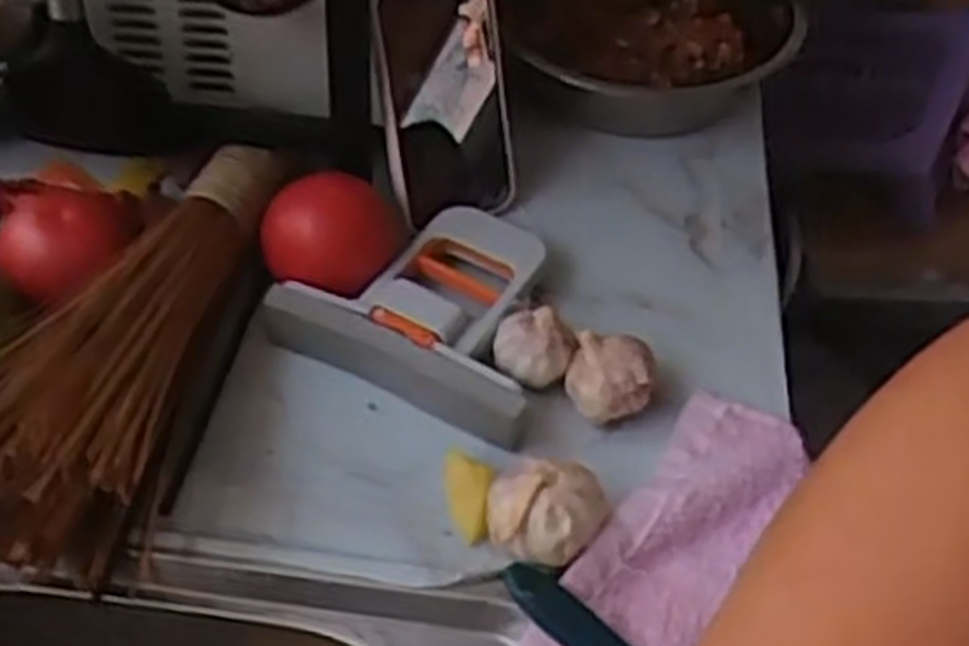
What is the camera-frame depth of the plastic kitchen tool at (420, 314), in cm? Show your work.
Opposite edges: (264, 296), (525, 417)
Real size parallel to the image plane ≈ 15.5 cm
Apparent size = √((525 − 264)² + (417 − 296)²) = 288 px
Focal length ≈ 1170 px
Depth = focal length × real size / apparent size = 1170 × 15.5 / 288 = 63.0 cm
